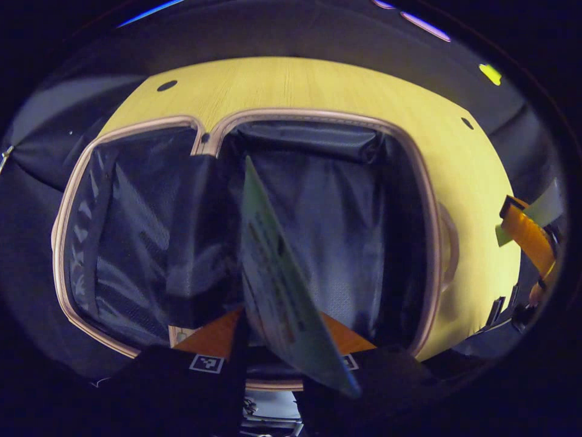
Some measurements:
The distance from the camera to the surface at (x=338, y=173) is 23 centimeters.
In camera coordinates, the surface at (x=403, y=221) has a depth of 19 centimeters.
Between the surface at (x=403, y=221) and the surface at (x=377, y=157), the distance is 10 centimeters.
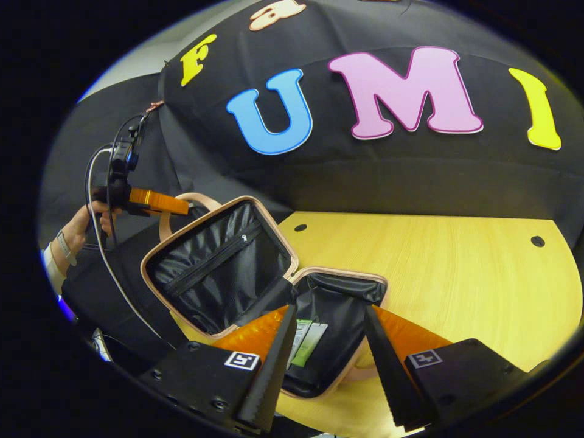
The distance from the camera to the pink suitcase near (x=283, y=267) is 43 centimeters.
In camera coordinates, the wooden table near (x=457, y=274) has a depth of 31 centimeters.
Between the surface at (x=405, y=272) and the pink suitcase near (x=283, y=267), the distance is 29 centimeters.
